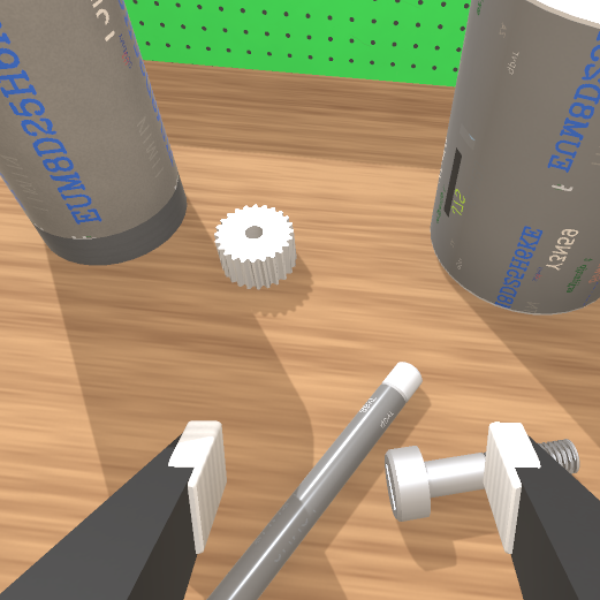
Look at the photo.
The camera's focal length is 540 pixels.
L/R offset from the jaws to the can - Right by 0.055 m.
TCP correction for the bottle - Left by 0.083 m, then up by 0.069 m.
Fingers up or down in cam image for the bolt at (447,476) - Down.
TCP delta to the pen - Left by 0.010 m, then down by 0.027 m, then forward by 0.019 m.
